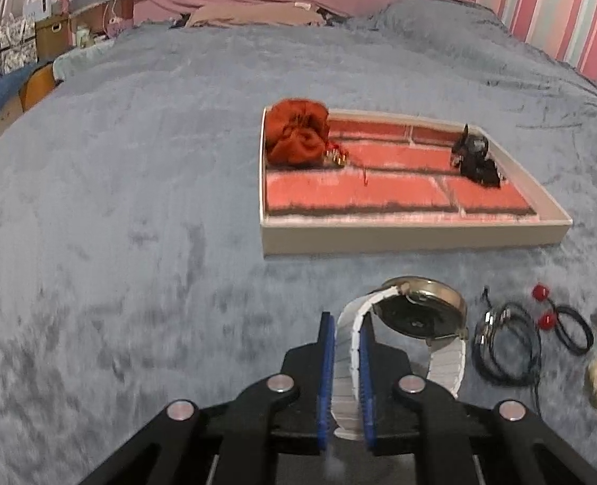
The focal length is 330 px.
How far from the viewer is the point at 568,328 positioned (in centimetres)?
20.8

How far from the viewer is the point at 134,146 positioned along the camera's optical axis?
1.270 ft

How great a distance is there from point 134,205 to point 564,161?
2.195 feet

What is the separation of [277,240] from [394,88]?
543 mm

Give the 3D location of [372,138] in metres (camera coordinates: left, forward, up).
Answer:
(-0.100, 0.428, 0.145)

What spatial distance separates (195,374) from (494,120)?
2.263 feet

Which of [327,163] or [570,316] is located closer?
[570,316]

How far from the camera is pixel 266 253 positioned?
0.253m

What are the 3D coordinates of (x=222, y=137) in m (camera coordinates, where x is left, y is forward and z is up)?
(0.102, 0.407, 0.137)

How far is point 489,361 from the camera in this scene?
0.611 ft

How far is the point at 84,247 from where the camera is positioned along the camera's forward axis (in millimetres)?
252

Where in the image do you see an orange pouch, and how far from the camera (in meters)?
(298, 138), 0.342 meters

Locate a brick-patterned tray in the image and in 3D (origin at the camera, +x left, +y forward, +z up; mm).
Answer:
(412,245), at (-94, 259, -2)

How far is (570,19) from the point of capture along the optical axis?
0.805 m

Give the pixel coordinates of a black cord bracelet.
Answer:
(505, 348)

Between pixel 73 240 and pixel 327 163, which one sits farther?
pixel 327 163

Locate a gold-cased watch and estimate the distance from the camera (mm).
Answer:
(420, 317), 127 mm

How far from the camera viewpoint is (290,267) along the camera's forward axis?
0.249 meters

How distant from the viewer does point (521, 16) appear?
1.091 m

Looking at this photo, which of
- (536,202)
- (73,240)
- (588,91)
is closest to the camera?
(73,240)

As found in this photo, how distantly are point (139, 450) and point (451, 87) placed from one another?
0.882 metres
